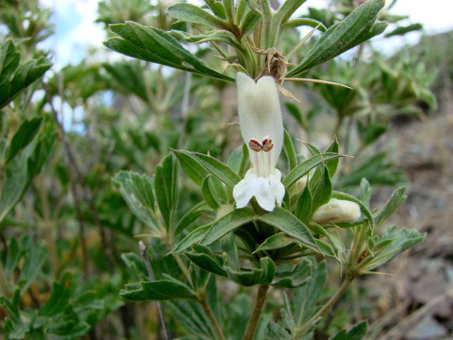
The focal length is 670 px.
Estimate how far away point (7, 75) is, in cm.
17.0
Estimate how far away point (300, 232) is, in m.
0.13
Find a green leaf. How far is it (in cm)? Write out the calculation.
Location: (157, 48)
Opposite edges: (110, 28), (233, 80)
Apparent size = √((233 − 110)² + (80 − 28)²) = 134 px
True size ≈ 2.9 cm
Depth = focal length × true size / apparent size = 670 × 2.9 / 134 = 14.5 cm
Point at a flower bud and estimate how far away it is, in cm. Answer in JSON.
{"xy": [337, 212], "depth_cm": 14.2}
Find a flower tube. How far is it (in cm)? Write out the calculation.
Location: (260, 141)
Opposite edges: (259, 79), (263, 208)
Apparent size = √((263 − 259)² + (208 − 79)²) = 129 px
True size ≈ 2.8 cm
Depth = focal length × true size / apparent size = 670 × 2.8 / 129 = 14.5 cm
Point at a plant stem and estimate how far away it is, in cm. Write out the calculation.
Location: (326, 305)
Opposite edges: (295, 337), (353, 277)
Apparent size = √((353 − 295)² + (337 − 277)²) = 83 px
True size ≈ 2.0 cm
Depth = focal length × true size / apparent size = 670 × 2.0 / 83 = 16.1 cm
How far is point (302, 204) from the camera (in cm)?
14.1
